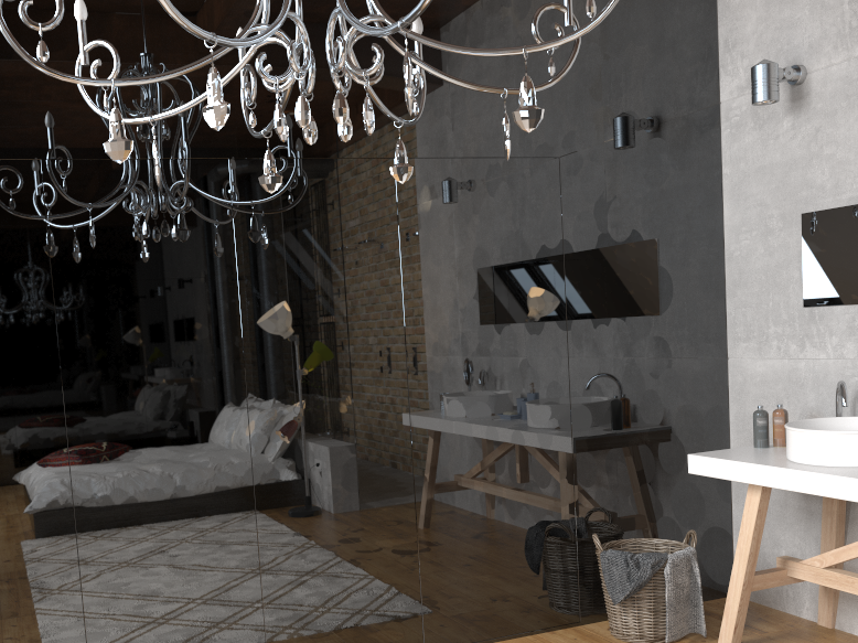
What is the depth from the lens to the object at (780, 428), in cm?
391.5
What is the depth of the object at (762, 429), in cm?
392.1
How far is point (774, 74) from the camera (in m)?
3.82
